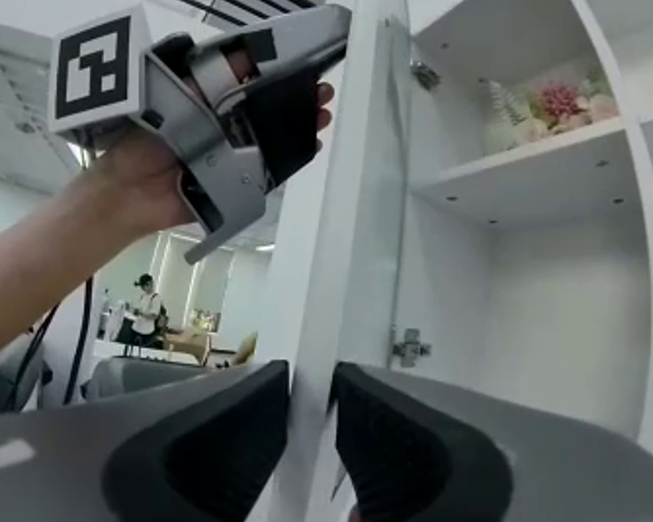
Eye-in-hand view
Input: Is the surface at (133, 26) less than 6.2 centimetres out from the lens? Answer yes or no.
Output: No
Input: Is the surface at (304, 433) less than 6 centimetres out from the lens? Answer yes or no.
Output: No
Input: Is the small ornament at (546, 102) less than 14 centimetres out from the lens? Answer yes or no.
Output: No
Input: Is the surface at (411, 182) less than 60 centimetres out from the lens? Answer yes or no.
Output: Yes
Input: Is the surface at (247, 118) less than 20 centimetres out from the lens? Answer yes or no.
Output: Yes
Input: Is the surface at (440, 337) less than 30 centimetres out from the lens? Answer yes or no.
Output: No
